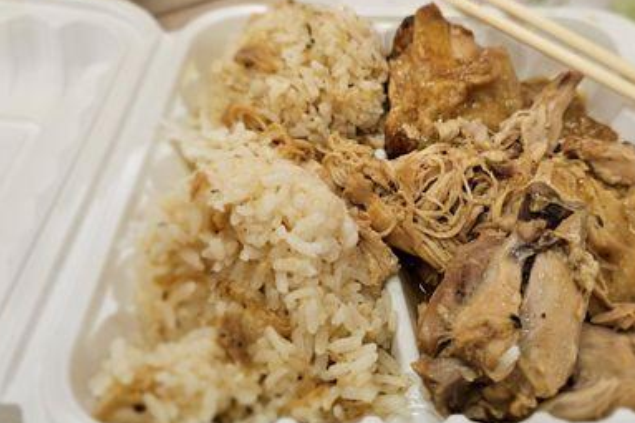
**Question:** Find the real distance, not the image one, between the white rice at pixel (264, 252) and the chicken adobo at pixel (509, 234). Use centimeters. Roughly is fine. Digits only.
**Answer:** 8

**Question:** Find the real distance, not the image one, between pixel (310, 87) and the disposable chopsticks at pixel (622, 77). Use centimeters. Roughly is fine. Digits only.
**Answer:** 13

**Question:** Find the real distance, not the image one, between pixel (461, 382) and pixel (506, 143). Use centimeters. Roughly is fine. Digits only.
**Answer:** 10

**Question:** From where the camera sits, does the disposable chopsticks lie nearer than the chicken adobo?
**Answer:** No.

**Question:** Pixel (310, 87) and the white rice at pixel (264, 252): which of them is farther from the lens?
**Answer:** pixel (310, 87)

